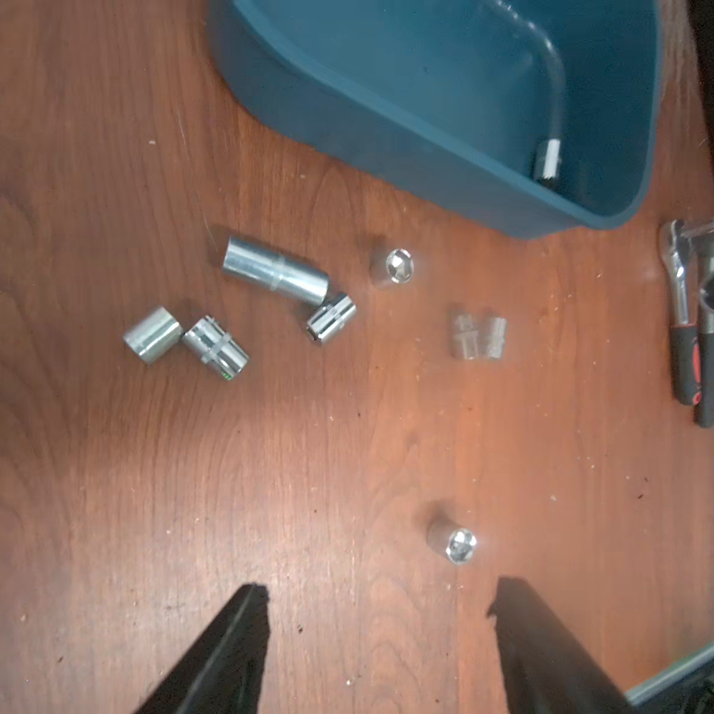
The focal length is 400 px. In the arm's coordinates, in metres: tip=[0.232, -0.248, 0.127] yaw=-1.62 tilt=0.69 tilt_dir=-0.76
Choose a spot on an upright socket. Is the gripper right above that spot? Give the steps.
Upright socket: pixel (457, 544)
Going straight down, the gripper lands at: (277, 478)
Error right in the image ~ 0.099 m
Error up in the image ~ -0.044 m
Image right, in the arm's axes = (cos(yaw), sin(yaw)) = (cos(-1.62), sin(-1.62)) = (-0.049, -0.999)
Image up, in the arm's axes = (-sin(yaw), cos(yaw)) = (0.999, -0.049)
Move = error right * image right + error up * image up = 0.099 * (-0.049, -0.999) + (-0.044) * (0.999, -0.049) = (-0.049, -0.097) m
Goal = tip + move = (0.232, -0.248) + (-0.049, -0.097) = (0.183, -0.345) m
Length of the move = sqrt((-0.049)**2 + (-0.097)**2) = 0.109 m
Lined up (within 0.02 m)? 0.109 >= 0.02, so no
